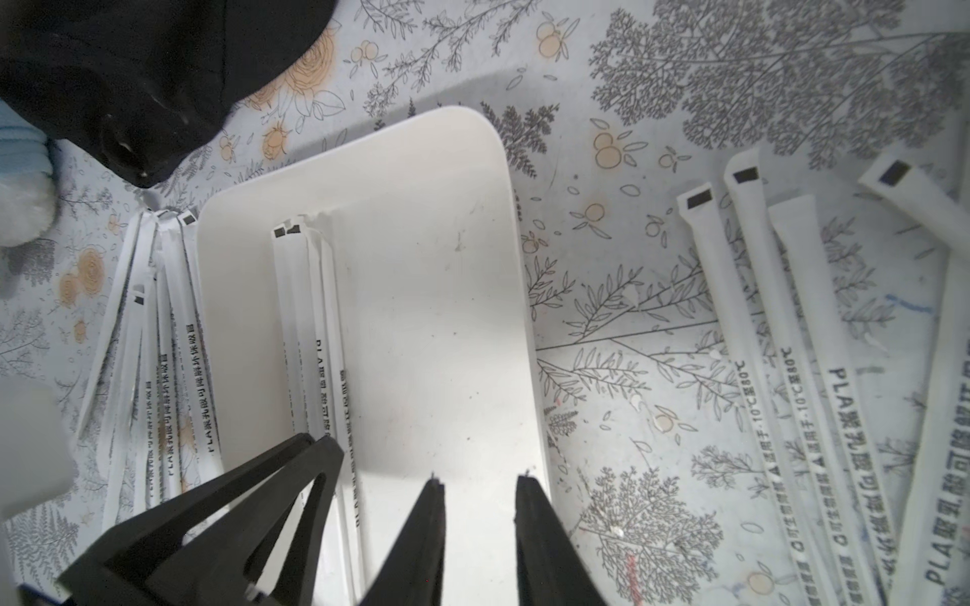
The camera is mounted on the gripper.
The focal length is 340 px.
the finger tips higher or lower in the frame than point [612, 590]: Higher.
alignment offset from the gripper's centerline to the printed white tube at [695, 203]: Right 9 centimetres, then up 6 centimetres.
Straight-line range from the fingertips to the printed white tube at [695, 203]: 14 centimetres.
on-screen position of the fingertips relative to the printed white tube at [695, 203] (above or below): Below.
